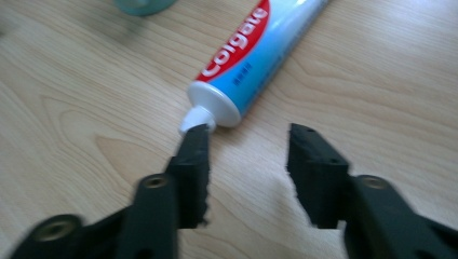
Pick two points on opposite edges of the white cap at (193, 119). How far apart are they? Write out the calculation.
Real size: about 1.7 cm
Endpoints: (183, 120), (213, 118)
Apparent size = sqrt((213 - 183)^2 + (120 - 118)^2) = 30 px
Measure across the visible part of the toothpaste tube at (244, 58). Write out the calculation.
Real size: about 3.7 cm
Endpoints: (224, 44), (270, 78)
Apparent size = sqrt((270 - 224)^2 + (78 - 44)^2) = 57 px
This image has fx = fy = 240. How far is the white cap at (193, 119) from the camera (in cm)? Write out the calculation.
Depth = focal length * real size / apparent size = 240 * 1.7 / 30 = 13.6 cm
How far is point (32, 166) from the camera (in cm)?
16.6
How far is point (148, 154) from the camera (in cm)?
15.9
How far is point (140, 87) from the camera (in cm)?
18.6
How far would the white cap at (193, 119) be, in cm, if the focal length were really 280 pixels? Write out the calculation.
Depth = focal length * real size / apparent size = 280 * 1.7 / 30 = 15.9 cm
